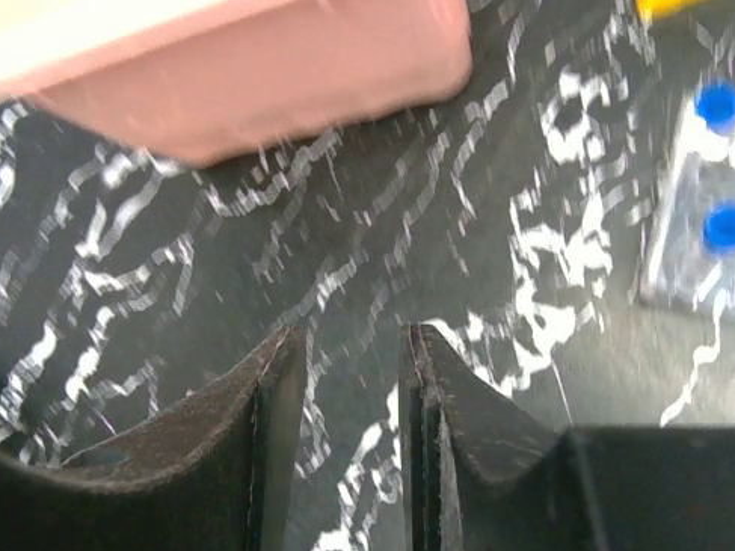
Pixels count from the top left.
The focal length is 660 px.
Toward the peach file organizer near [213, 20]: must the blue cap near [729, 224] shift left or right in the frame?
Left.

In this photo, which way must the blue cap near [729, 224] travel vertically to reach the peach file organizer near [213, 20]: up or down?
Up.

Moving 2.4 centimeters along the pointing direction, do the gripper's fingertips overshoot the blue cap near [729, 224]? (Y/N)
N.

